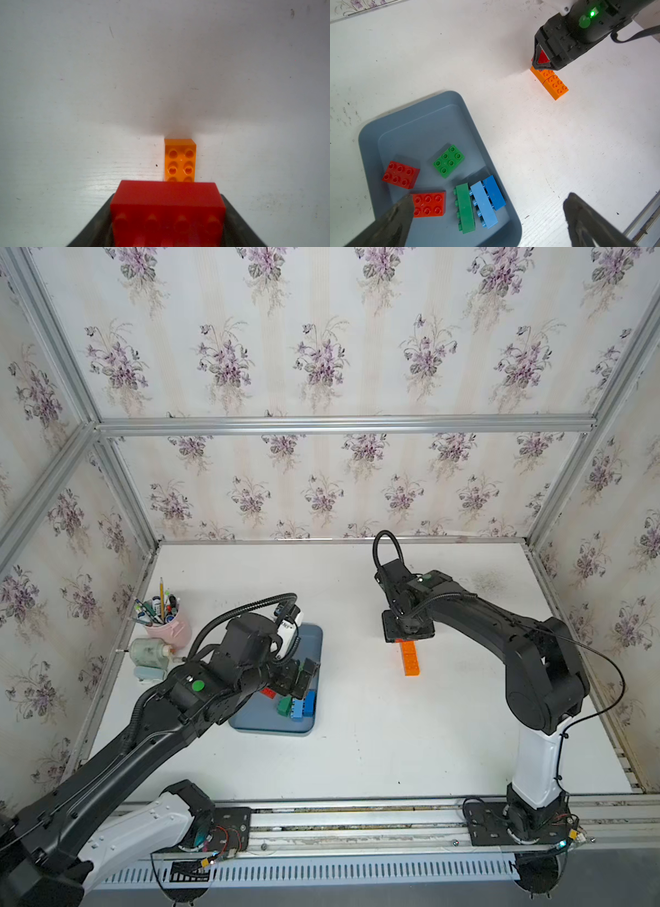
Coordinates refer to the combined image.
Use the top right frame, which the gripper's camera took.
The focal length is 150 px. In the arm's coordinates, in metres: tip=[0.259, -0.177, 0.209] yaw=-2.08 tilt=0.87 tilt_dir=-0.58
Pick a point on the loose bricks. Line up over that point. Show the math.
Loose bricks: at (448, 161)
Going straight down, the gripper lands at: (481, 189)
Offset right in the image ≈ -0.058 m
Offset up in the image ≈ 0.042 m
Image right, in the arm's axes = (cos(yaw), sin(yaw)) = (cos(-2.08), sin(-2.08)) = (-0.487, -0.873)
Image up, in the arm's axes = (-sin(yaw), cos(yaw)) = (0.873, -0.487)
Move = offset right * image right + offset up * image up = -0.058 * (-0.487, -0.873) + 0.042 * (0.873, -0.487) = (0.065, 0.030) m
New position = tip + move = (0.259, -0.177) + (0.065, 0.030) = (0.324, -0.147) m
Length of the move = sqrt(0.065^2 + 0.030^2) = 0.072 m
Lined up already (within 0.02 m)? 0.072 >= 0.02, so no
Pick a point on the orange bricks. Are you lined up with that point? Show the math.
Orange bricks: at (551, 81)
Going straight down, the gripper lands at: (481, 189)
Offset right in the image ≈ 0.158 m
Offset up in the image ≈ 0.212 m
Image right, in the arm's axes = (cos(yaw), sin(yaw)) = (cos(-2.08), sin(-2.08)) = (-0.487, -0.873)
Image up, in the arm's axes = (-sin(yaw), cos(yaw)) = (0.873, -0.487)
Move = offset right * image right + offset up * image up = 0.158 * (-0.487, -0.873) + 0.212 * (0.873, -0.487) = (0.108, -0.241) m
New position = tip + move = (0.259, -0.177) + (0.108, -0.241) = (0.367, -0.418) m
Length of the move = sqrt(0.108^2 + (-0.241)^2) = 0.264 m
Lined up (within 0.02 m)? 0.264 >= 0.02, so no
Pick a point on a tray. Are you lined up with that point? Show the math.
Tray: at (369, 132)
Going straight down, the gripper lands at: (481, 189)
Offset right in the image ≈ -0.199 m
Offset up in the image ≈ 0.088 m
Image right, in the arm's axes = (cos(yaw), sin(yaw)) = (cos(-2.08), sin(-2.08)) = (-0.487, -0.873)
Image up, in the arm's axes = (-sin(yaw), cos(yaw)) = (0.873, -0.487)
Move = offset right * image right + offset up * image up = -0.199 * (-0.487, -0.873) + 0.088 * (0.873, -0.487) = (0.174, 0.131) m
New position = tip + move = (0.259, -0.177) + (0.174, 0.131) = (0.433, -0.046) m
Length of the move = sqrt(0.174^2 + 0.131^2) = 0.218 m
Lined up (within 0.02 m)? 0.218 >= 0.02, so no
